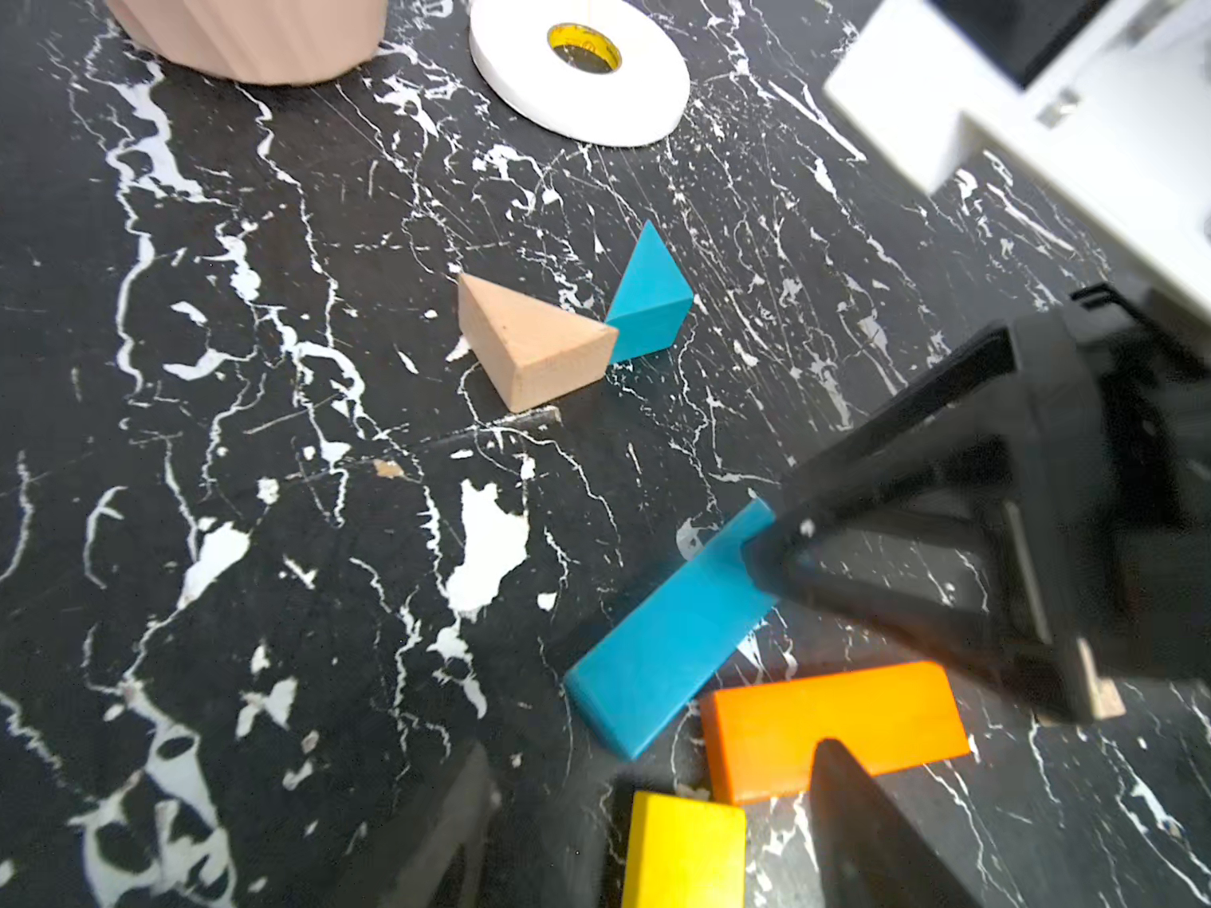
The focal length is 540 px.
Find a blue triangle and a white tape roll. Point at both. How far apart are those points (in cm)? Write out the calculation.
Blue triangle: pixel (654, 296), depth: about 20.1 cm
White tape roll: pixel (623, 108), depth: about 27.7 cm
Gap across the image: about 11.5 cm
Depth gap = 27.7 - 20.1 = 7.6 cm
Total distance = sqrt(gap across the image^2 + depth gap^2) = sqrt(11.5^2 + 7.6^2) = 13.8 cm
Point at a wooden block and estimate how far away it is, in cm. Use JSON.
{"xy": [543, 350], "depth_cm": 17.8}
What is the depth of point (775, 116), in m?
0.34
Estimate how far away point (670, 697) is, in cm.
14.8
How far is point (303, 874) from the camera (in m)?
0.13
